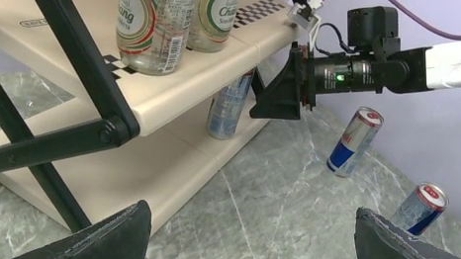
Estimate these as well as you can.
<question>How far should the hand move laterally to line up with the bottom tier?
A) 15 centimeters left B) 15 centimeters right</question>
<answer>A</answer>
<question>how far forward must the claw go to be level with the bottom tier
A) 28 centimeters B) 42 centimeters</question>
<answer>A</answer>
